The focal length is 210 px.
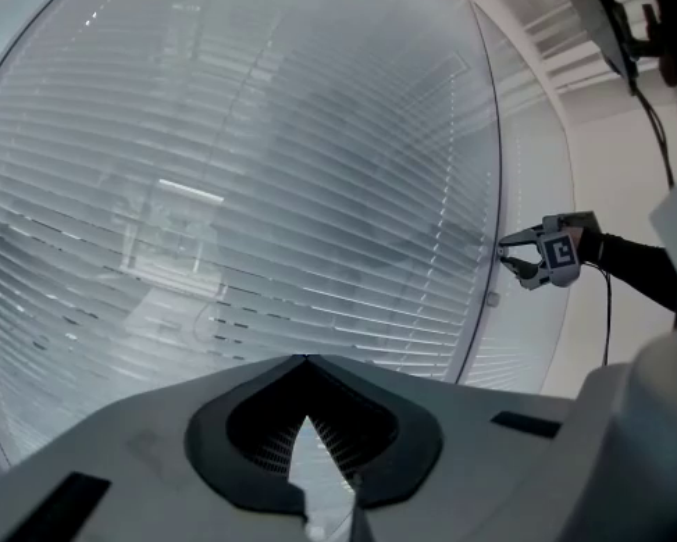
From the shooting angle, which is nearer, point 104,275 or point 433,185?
point 104,275

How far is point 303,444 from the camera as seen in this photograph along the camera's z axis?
11.09 inches

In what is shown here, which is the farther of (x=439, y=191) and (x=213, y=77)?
(x=439, y=191)

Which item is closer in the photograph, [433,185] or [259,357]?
[259,357]

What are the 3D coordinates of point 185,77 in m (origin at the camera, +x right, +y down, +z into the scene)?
(-0.177, -0.240, 0.151)

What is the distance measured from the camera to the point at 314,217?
25.2 centimetres

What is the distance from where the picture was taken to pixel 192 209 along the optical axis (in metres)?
0.185

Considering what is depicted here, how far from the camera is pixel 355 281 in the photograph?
0.289 meters

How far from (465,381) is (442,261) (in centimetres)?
29.0

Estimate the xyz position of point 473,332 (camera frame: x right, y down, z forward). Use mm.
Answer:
(292, 134, 424)

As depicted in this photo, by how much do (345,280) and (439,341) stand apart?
9.94 inches

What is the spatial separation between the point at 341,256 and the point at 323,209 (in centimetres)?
6.6

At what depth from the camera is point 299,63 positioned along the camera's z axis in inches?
8.41

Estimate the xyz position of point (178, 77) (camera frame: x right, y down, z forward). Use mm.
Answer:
(-185, -240, 147)

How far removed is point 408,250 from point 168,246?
0.327 m

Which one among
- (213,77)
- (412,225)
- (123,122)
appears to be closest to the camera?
(123,122)

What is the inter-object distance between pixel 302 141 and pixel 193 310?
0.243 metres

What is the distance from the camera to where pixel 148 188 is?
158mm

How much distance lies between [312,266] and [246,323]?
0.344 ft

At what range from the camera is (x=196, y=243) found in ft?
0.630

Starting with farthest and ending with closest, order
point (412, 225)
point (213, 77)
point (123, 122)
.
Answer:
point (412, 225), point (213, 77), point (123, 122)

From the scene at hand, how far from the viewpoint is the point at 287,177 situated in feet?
0.752

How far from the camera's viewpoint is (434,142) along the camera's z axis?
1.128 ft
